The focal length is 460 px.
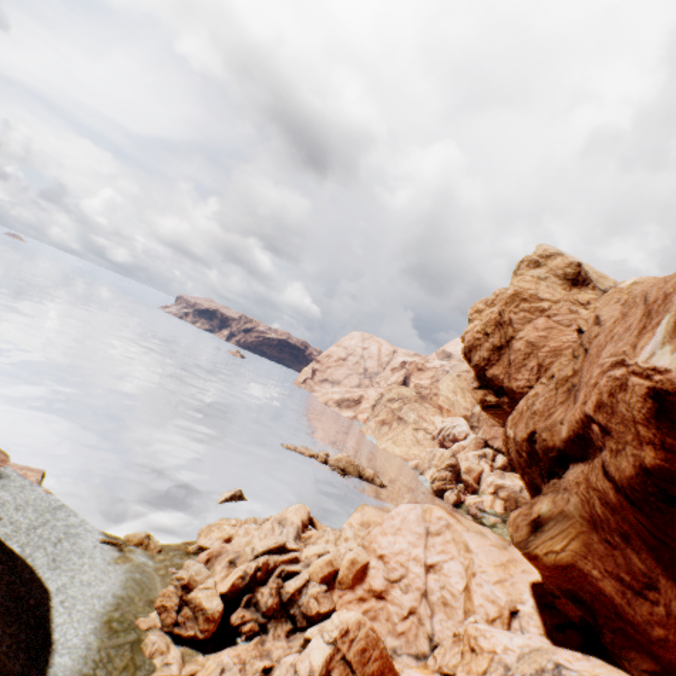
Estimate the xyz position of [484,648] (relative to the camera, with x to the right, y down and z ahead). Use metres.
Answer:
(5.81, 12.37, 17.43)

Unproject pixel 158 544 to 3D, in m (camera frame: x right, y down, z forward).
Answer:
(-11.85, 13.73, 29.19)

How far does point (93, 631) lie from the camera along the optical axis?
63.6ft

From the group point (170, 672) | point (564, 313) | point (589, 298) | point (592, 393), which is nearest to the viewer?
point (592, 393)

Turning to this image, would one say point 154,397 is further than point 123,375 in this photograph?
No

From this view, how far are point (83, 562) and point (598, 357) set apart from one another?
1048 inches

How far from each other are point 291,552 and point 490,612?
1157cm

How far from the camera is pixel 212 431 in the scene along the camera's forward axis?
2421 inches

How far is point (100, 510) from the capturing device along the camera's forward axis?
31.3m

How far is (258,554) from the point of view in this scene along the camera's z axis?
25.4 m

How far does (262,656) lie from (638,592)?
16.8 metres

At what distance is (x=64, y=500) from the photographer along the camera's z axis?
30737mm

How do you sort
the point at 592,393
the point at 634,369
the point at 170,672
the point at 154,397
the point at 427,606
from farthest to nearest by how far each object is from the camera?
the point at 154,397, the point at 427,606, the point at 170,672, the point at 592,393, the point at 634,369

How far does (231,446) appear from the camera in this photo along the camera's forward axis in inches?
2307

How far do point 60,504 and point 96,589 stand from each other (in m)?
10.1

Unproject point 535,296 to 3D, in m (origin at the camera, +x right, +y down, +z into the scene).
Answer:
(22.55, -4.46, 52.55)

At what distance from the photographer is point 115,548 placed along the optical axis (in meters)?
27.1

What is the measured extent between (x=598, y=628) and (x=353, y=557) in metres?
12.5

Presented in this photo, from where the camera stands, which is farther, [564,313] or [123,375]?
[123,375]

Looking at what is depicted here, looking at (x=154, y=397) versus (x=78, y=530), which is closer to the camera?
(x=78, y=530)

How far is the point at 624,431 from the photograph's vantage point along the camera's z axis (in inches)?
524

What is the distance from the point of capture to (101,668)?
1784 cm

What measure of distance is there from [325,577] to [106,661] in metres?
11.2
